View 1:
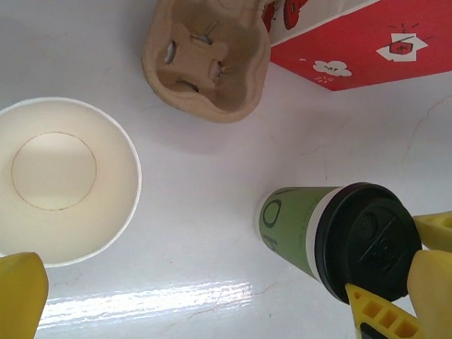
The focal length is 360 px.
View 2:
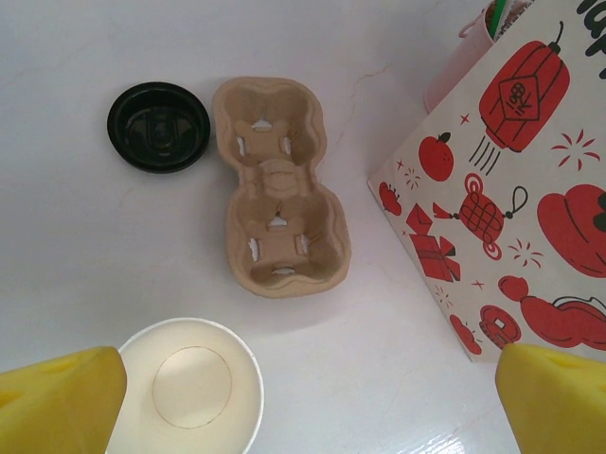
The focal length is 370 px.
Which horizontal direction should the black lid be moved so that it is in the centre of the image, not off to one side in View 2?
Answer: right
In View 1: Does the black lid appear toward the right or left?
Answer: right
